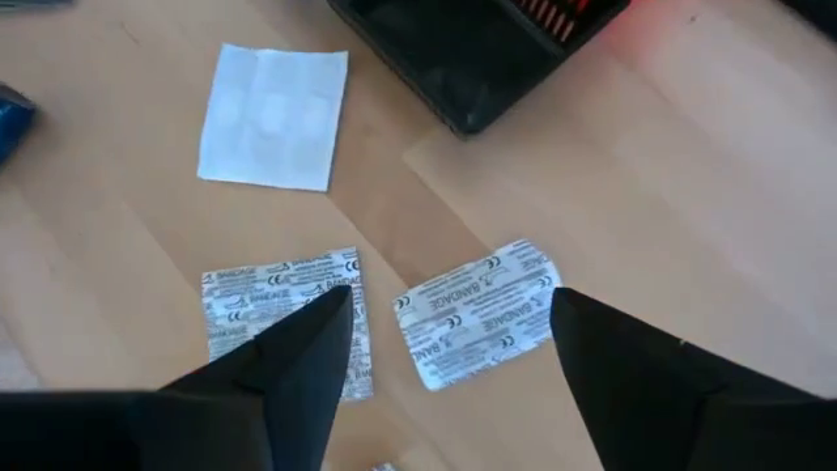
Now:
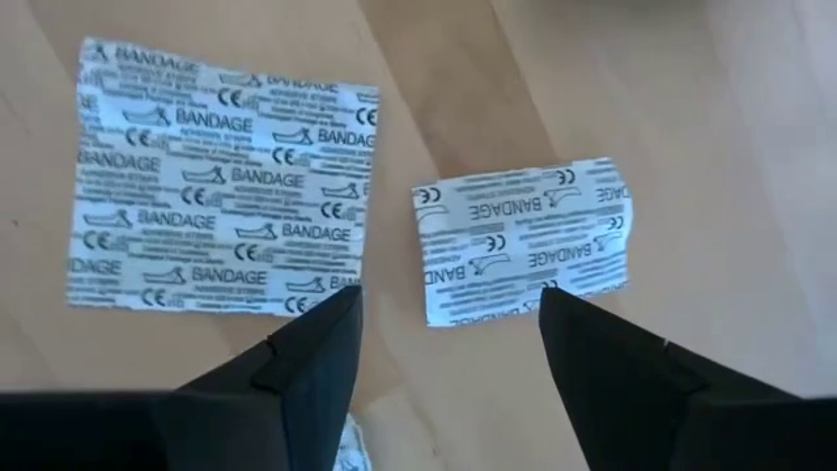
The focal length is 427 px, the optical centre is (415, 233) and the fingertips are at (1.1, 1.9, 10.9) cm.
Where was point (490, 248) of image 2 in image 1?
[451, 326]
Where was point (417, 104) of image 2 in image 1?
[383, 247]
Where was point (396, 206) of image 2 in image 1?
[385, 315]
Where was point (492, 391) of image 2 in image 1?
[490, 431]
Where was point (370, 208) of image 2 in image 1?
[368, 321]
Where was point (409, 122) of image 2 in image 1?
[381, 260]
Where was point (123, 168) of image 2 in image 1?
[230, 335]
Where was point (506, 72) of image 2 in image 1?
[438, 209]
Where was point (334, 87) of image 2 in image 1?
[328, 255]
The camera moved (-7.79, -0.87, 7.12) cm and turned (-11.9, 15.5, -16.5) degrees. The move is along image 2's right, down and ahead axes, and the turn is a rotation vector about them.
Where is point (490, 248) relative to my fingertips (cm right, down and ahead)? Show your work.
Match in image 1: (451, 326)
Lens distortion: small
Without the rotation = (451, 326) rotated by (11.9, -15.5, 16.5) degrees = (321, 227)
Disparity in x = 321 - 490 = -169 px
Pixels from centre = 321 - 415 = -94 px
Depth = (focal length × move right - pixels from centre × move ahead) / disparity = (427 × (-7.79) - (-94) × 7.12) / (-169) = (-3326.33 - (-669.28)) / (-169) = -2657.05 / (-169) = 15.7 cm
Right of the camera = (x - centre x) × depth / focal length = (490 - 415) × 15.7 / 427 = 2.8 cm
Down from the camera = (y - centre y) × depth / focal length = (248 - 233) × 15.7 / 427 = 0.6 cm
From the fingertips = (right, down, depth) - fingertips = (2.8, 0.6, 15.7) - (1.1, 1.9, 10.9) = (1.7, -1.3, 4.8) cm
Between the fingers? no
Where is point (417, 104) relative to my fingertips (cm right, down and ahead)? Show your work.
Match in image 1: (383, 247)
Lens distortion: small
Without the rotation = (383, 247) rotated by (11.9, -15.5, 16.5) degrees = (271, 128)
Disparity in x = 271 - 417 = -146 px
Pixels from centre = 271 - 415 = -144 px
Depth = (focal length × move right - pixels from centre × move ahead) / disparity = (427 × (-7.79) - (-144) × 7.12) / (-146) = (-3326.33 - (-1025.28)) / (-146) = -2301.05 / (-146) = 15.8 cm
Right of the camera = (x - centre x) × depth / focal length = (417 - 415) × 15.8 / 427 = 0.1 cm
Down from the camera = (y - centre y) × depth / focal length = (104 - 233) × 15.8 / 427 = -4.8 cm
From the fingertips = (right, down, depth) - fingertips = (0.1, -4.8, 15.8) - (1.1, 1.9, 10.9) = (-1.0, -6.7, 4.9) cm
Between the fingers? no
